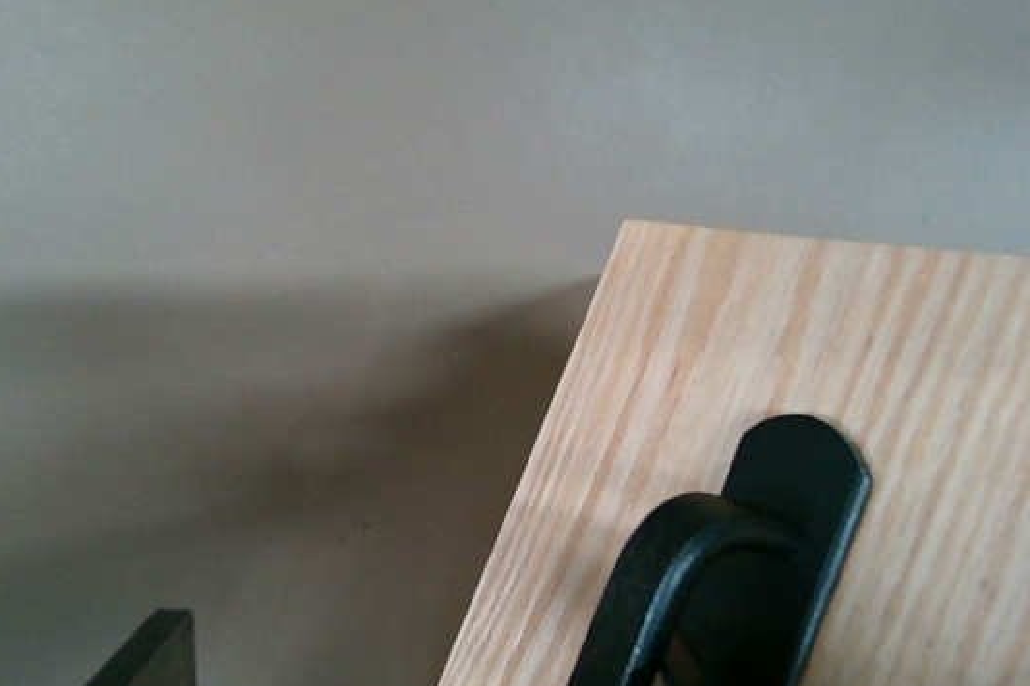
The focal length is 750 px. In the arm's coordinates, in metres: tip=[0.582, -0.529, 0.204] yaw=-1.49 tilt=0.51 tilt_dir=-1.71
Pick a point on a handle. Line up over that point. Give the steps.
Handle: pixel (659, 627)
Going straight down, the gripper lands at: (220, 364)
Offset right in the image ≈ 0.027 m
Offset up in the image ≈ 0.011 m (measured in the arm's xy plane; from this camera angle, the point appears below the landing spot)
Image right, in the arm's axes = (cos(yaw), sin(yaw)) = (cos(-1.49), sin(-1.49)) = (0.081, -0.997)
Image up, in the arm's axes = (-sin(yaw), cos(yaw)) = (0.997, 0.081)
Move = offset right * image right + offset up * image up = 0.027 * (0.081, -0.997) + 0.011 * (0.997, 0.081) = (0.013, -0.026) m
New position = tip + move = (0.582, -0.529) + (0.013, -0.026) = (0.595, -0.555) m
Length of the move = sqrt(0.013^2 + (-0.026)^2) = 0.029 m
Lined up already (within 0.02 m)? 0.029 >= 0.02, so no
